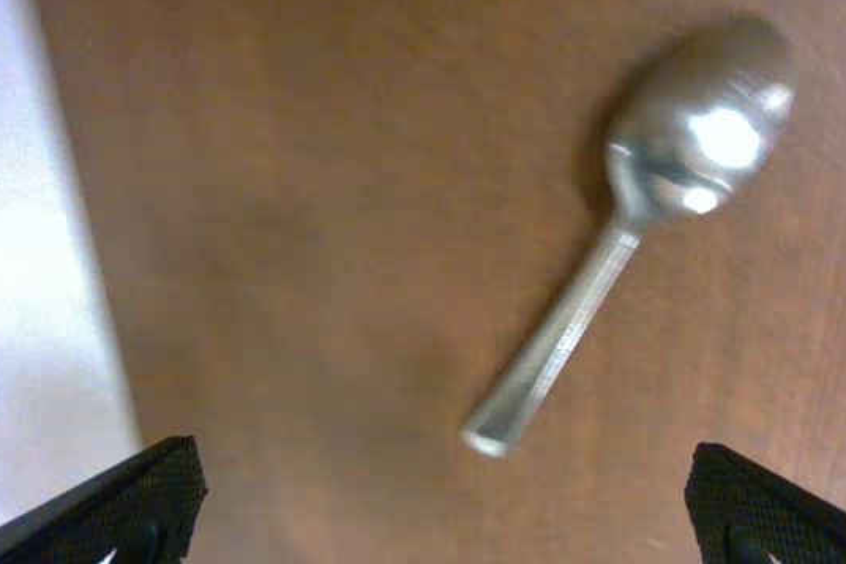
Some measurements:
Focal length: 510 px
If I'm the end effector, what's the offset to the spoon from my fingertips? right by 3.2 inches, up by 1.8 inches, forward by 3.8 inches
